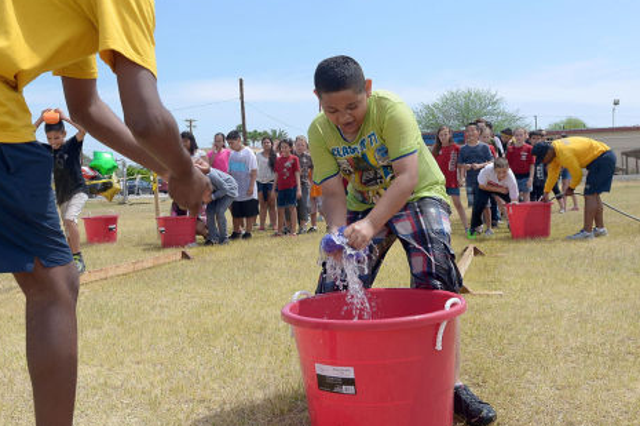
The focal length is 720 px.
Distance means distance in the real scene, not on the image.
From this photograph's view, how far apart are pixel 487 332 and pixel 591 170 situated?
649 centimetres

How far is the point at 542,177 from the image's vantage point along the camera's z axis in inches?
525

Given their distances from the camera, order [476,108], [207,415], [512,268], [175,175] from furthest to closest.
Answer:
[476,108]
[512,268]
[207,415]
[175,175]

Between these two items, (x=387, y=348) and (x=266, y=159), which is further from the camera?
(x=266, y=159)

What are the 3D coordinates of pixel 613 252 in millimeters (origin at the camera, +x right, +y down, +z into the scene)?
(3408, 456, 8558)

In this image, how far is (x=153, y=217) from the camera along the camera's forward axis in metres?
20.5

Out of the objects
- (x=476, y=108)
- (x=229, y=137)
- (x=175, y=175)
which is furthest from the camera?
(x=476, y=108)

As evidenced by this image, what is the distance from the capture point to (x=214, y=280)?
7466mm

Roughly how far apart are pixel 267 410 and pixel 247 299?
2759 mm

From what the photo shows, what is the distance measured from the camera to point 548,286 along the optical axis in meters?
6.46

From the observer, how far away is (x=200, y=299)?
6.38 meters

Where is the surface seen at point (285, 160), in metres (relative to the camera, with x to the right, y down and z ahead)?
(-0.62, -0.94, 12.70)

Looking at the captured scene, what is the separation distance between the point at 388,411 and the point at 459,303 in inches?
19.3

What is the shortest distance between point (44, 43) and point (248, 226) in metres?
10.8

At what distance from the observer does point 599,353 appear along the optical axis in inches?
170

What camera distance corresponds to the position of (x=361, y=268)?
342cm

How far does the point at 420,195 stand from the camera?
135 inches

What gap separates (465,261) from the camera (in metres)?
7.82

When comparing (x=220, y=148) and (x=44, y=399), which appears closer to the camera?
(x=44, y=399)

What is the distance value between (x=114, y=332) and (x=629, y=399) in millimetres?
3353

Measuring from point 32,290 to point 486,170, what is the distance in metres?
9.85

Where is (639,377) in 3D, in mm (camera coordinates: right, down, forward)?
(1655, 847, 3859)
